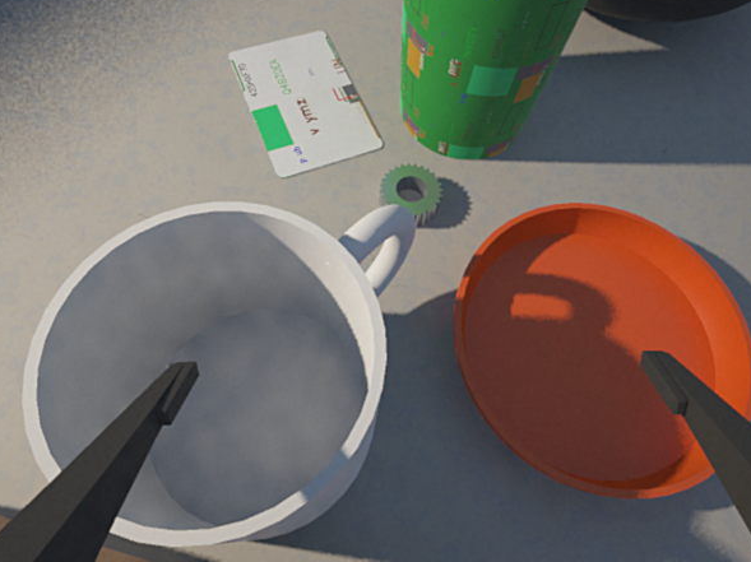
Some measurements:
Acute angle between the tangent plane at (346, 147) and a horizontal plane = 0°
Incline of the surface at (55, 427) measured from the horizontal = 90°
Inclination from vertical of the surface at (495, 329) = 90°
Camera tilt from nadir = 24°
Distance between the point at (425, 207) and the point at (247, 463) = 12.6cm
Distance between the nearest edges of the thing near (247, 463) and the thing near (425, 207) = 3.2cm
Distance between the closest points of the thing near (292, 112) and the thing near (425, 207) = 1.9cm
